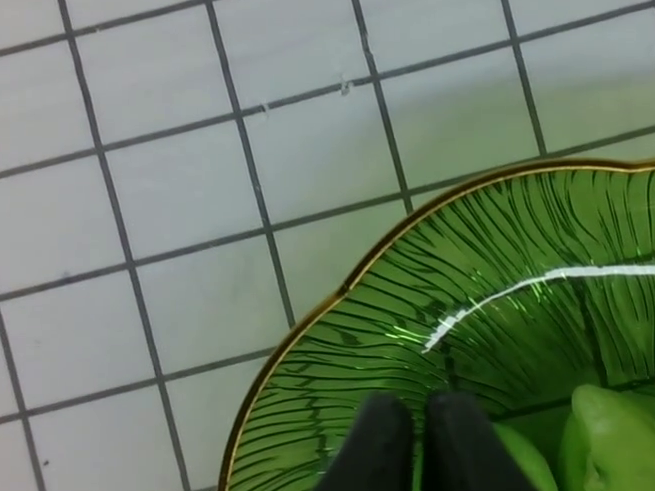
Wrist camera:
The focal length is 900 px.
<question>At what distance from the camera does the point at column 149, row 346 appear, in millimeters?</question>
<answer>309 mm.</answer>
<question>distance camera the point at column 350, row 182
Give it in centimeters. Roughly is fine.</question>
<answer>30 cm.</answer>
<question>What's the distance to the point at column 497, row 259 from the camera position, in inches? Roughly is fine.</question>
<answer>11 in.</answer>
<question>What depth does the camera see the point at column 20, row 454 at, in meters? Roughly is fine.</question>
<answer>0.31 m.</answer>
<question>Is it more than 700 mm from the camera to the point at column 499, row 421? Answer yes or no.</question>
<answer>No.</answer>
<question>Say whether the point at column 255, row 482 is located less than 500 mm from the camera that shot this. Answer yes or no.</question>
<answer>Yes.</answer>
